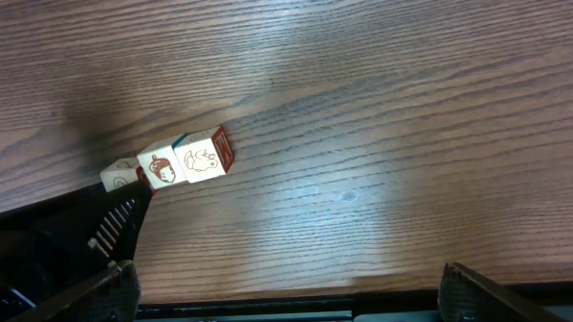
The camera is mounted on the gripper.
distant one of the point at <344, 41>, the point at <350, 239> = The point at <350, 239>.
